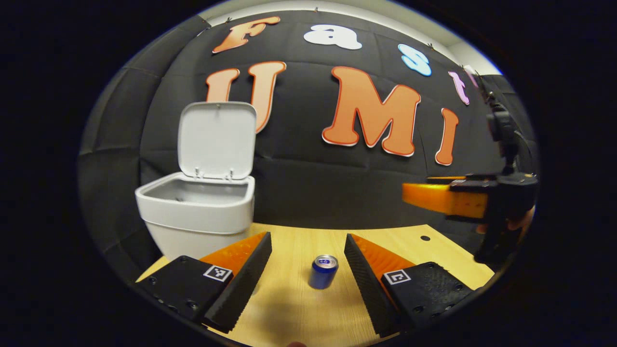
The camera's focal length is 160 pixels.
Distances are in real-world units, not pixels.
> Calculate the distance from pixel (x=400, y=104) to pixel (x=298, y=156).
18.5 inches.
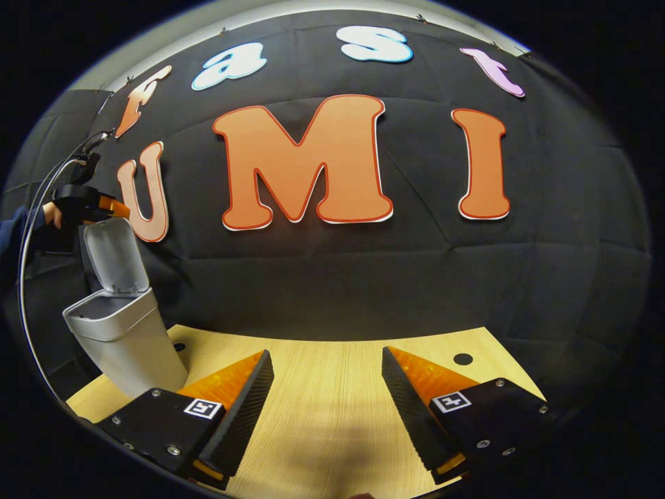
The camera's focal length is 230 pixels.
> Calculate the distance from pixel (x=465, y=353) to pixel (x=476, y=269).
10.3 inches.
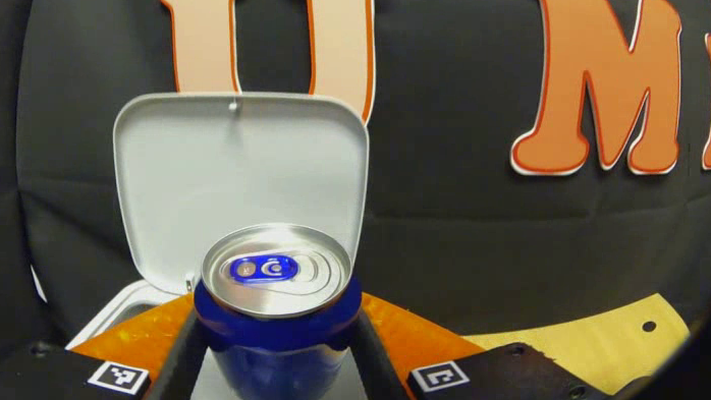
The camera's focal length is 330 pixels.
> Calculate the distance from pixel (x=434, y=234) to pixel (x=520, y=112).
8.6 inches.
